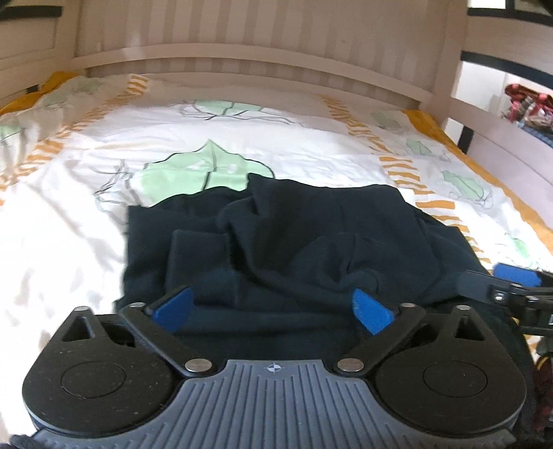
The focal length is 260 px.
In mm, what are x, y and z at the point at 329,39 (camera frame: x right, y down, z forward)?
(243, -846, 885)

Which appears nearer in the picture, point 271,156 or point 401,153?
point 271,156

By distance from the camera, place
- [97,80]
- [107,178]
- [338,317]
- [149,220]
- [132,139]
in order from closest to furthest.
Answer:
[338,317] < [149,220] < [107,178] < [132,139] < [97,80]

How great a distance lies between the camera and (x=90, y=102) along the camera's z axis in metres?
0.624

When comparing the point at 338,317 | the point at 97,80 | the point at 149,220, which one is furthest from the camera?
the point at 97,80

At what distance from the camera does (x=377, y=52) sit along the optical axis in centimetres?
91.3

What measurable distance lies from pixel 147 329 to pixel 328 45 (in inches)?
48.11

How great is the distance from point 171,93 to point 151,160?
59.3 cm

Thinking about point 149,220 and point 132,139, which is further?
point 132,139

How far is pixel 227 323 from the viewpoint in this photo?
18.5cm

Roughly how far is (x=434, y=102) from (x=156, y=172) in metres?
1.320

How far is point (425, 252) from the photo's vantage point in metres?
0.252

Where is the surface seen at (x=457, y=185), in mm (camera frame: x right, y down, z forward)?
(474, -117, 534)

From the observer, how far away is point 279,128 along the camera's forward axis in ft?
1.845

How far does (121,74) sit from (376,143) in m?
1.049

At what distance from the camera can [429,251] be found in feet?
0.828

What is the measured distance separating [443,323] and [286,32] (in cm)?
118.6

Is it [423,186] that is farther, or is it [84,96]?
[84,96]

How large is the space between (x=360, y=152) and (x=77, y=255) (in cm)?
58.6

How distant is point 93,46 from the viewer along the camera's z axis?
28.99 inches

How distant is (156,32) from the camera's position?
78.2cm

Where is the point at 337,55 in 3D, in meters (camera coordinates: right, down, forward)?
(0.284, -0.790, 0.929)

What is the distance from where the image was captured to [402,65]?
0.944 meters
